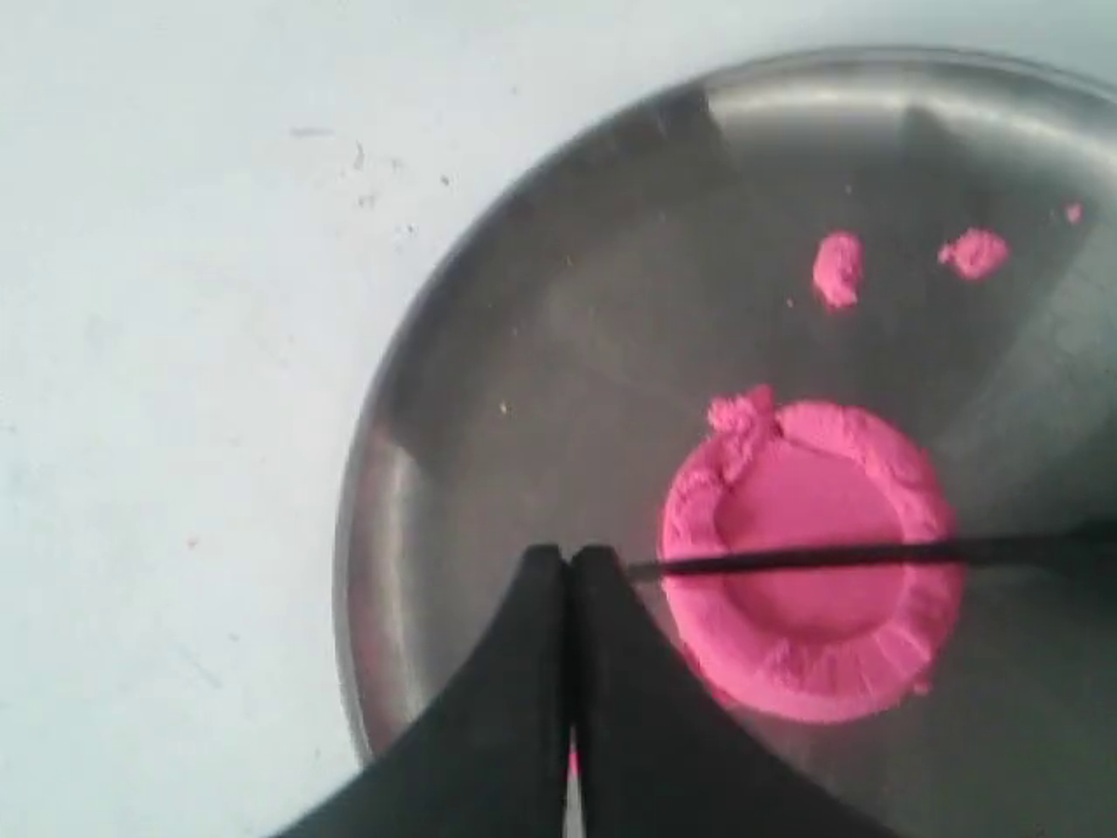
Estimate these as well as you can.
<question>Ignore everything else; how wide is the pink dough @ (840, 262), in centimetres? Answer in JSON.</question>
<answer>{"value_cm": 1.3}</answer>
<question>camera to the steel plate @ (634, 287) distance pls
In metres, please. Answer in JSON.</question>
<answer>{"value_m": 0.248}</answer>
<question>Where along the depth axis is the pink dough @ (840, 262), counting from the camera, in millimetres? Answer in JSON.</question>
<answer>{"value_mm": 235}</answer>
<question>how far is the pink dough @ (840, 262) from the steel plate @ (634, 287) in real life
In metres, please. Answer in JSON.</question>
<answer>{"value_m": 0.057}</answer>
